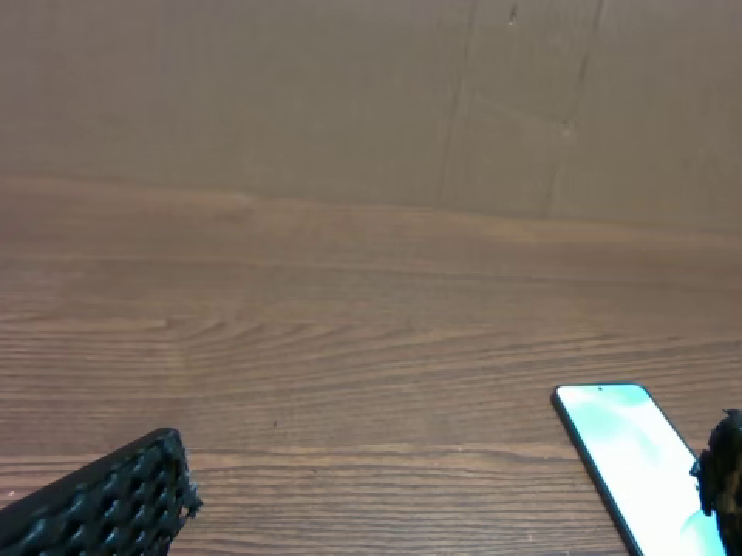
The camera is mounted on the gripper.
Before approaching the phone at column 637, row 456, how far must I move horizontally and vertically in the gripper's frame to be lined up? right: 0.131 m and down: 0.170 m
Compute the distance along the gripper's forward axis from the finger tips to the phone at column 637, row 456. 0.167 m
